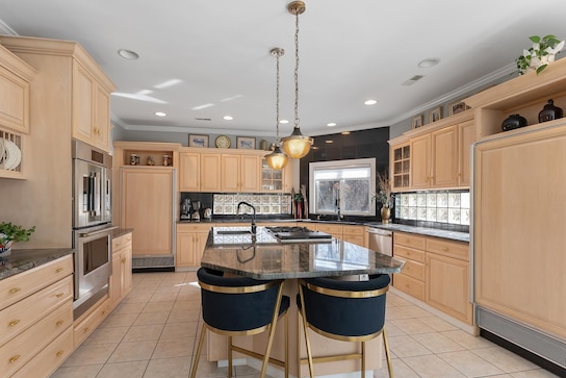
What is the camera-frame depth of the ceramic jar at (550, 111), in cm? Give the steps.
Edge pixels: (537, 115), (563, 115)
Actual span across the line of sight ~ 20.1 cm
Apparent span = 563 - 537 = 26 px
Focal length ~ 290 px
Distance = focal length * actual span / apparent span = 290 * 20.1 / 26 = 224.2 cm
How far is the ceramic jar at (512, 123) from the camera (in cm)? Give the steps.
Edge pixels: (501, 125), (526, 119)
Actual span across the line of sight ~ 22.8 cm
Apparent span = sqrt((526 - 501)**2 + (125 - 119)**2) = 26 px
Distance = focal length * actual span / apparent span = 290 * 22.8 / 26 = 254.3 cm
